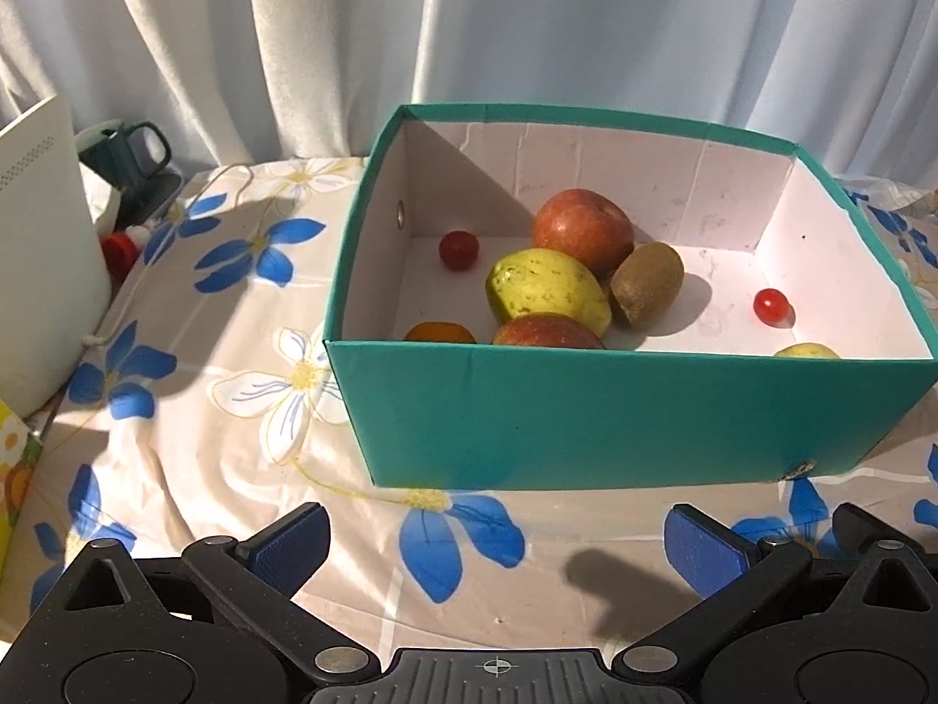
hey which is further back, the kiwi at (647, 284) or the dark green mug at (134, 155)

dark green mug

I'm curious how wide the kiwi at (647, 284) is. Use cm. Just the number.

4.0

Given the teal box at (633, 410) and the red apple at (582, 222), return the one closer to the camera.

teal box

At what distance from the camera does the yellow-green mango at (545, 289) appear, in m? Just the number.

0.267

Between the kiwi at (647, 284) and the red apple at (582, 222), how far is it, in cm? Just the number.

5.4

